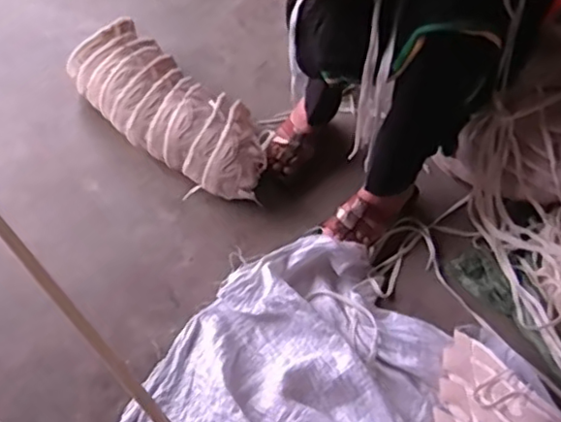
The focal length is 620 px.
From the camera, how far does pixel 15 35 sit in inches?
60.86

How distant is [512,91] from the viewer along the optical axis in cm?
104.3

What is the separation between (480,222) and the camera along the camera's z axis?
3.942 feet

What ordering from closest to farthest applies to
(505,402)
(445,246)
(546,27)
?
(505,402) → (445,246) → (546,27)

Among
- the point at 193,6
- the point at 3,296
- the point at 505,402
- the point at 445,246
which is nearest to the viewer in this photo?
the point at 505,402

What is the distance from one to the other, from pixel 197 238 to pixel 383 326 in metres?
0.387

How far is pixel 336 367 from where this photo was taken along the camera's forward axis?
992 mm

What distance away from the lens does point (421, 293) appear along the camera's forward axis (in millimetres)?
1152

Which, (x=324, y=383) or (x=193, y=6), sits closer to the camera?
(x=324, y=383)

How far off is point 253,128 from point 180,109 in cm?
15.8

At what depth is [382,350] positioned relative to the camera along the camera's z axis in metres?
1.051

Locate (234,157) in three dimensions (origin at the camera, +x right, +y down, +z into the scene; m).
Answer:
(-0.085, -0.100, 1.154)

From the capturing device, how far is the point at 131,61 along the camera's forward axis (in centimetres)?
128.3

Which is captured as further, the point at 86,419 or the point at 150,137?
the point at 150,137

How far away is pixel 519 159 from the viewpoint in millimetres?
1069

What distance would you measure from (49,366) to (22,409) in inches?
3.05

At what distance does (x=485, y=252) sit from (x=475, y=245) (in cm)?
2.3

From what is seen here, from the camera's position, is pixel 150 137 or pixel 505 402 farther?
pixel 150 137

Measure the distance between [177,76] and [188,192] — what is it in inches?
10.18

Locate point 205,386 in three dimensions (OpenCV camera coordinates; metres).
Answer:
(-0.118, 0.278, 0.968)

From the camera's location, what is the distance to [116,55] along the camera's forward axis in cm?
129.2

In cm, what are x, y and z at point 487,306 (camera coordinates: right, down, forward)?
(38.0, 17.4, 114.0)

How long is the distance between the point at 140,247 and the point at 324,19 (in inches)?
21.15
